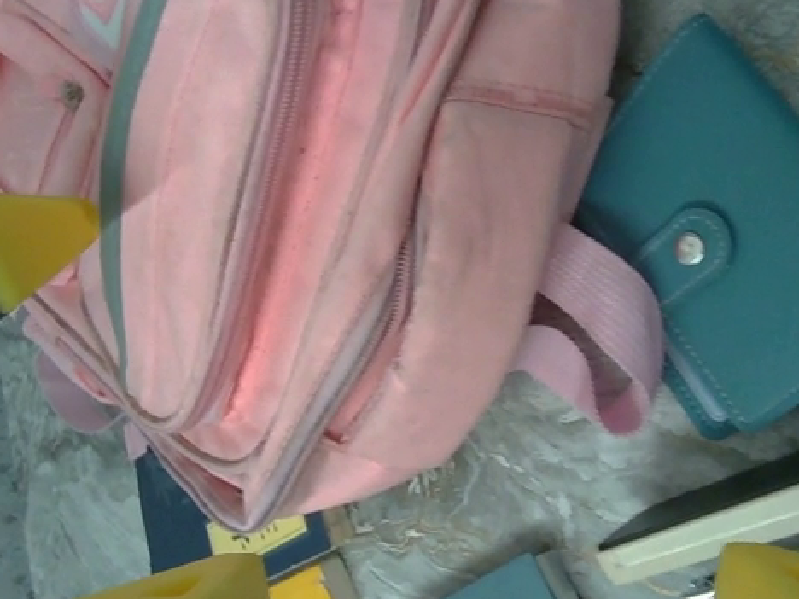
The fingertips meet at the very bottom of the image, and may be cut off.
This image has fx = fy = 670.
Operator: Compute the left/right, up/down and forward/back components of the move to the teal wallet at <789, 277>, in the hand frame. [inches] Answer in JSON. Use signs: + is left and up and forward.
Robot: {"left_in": -3.3, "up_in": 0.3, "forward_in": 3.9}
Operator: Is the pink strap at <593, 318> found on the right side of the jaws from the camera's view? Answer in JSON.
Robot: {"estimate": true}
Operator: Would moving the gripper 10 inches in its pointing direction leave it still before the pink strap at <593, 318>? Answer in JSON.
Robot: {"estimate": false}
